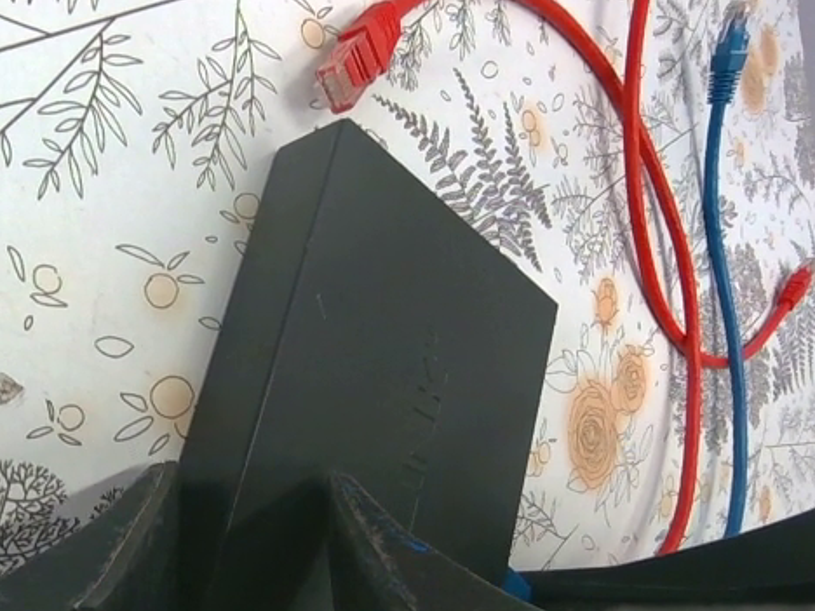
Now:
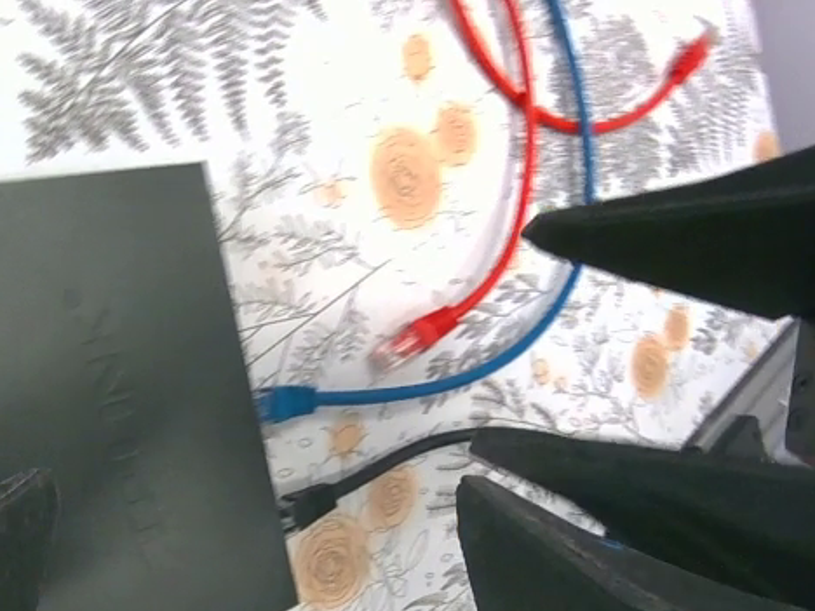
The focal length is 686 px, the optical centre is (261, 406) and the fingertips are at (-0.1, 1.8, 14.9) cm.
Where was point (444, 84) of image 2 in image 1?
[624, 327]
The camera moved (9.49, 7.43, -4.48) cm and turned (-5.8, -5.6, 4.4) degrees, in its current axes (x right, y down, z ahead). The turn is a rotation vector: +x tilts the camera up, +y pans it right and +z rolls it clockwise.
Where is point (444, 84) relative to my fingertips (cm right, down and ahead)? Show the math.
In image 1: (624, 327)
Lens distortion: small
With the camera's turn undone = (624, 327) rotated by (5.8, 5.6, -4.4) degrees = (713, 216)
Disparity in x = 713 − 444 = 269 px
Pixels from centre = 713 − 261 = 452 px
Depth = (focal length × move right − pixels from centre × move ahead) / disparity = (686 × 9.49 − 452 × (-4.48)) / 269 = (6510.14 − (-2024.96)) / 269 = 8535.1 / 269 = 31.7 cm
Right of the camera ≈ 8.6 cm
Down from the camera ≈ -15.1 cm
Offset = (right, down, depth) − fingertips = (8.6, -15.1, 31.7) − (-0.1, 1.8, 14.9) = (8.7, -16.9, 16.8) cm
Would the fingertips close on that exact spot? no
